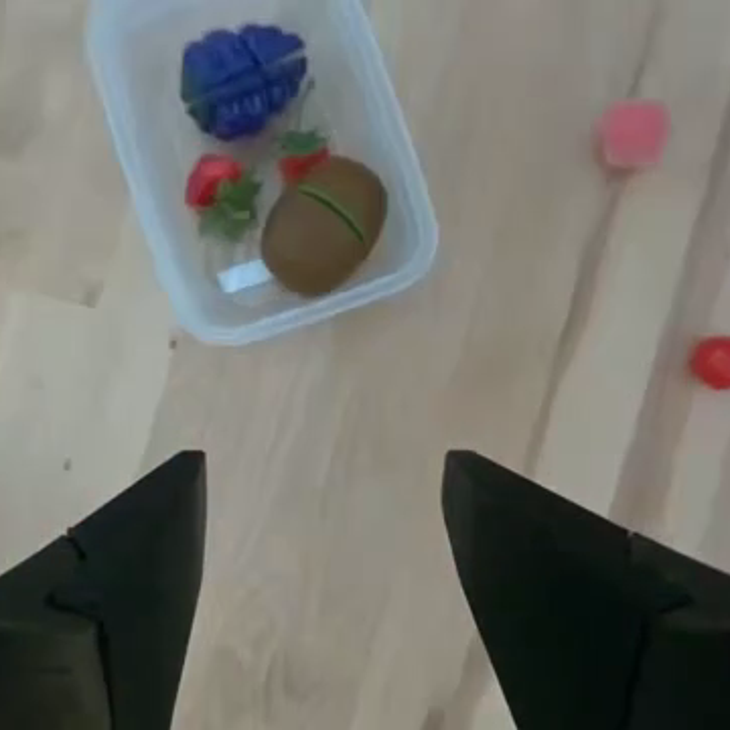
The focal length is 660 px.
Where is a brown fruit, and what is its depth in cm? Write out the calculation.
Pixel: (327, 220)
Edge pixels: (276, 275), (376, 174)
Apparent size = sqrt((376 - 276)**2 + (275 - 174)**2) = 142 px
Physical size ~ 6.4 cm
Depth = focal length * physical size / apparent size = 660 * 6.4 / 142 = 29.7 cm
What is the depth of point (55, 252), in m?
0.347
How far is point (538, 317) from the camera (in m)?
0.332
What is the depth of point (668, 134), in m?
0.332
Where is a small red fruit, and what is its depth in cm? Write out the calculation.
Pixel: (217, 169)
Edge pixels: (187, 200), (230, 157)
Apparent size = sqrt((230 - 187)**2 + (200 - 157)**2) = 61 px
Physical size ~ 2.9 cm
Depth = focal length * physical size / apparent size = 660 * 2.9 / 61 = 31.4 cm
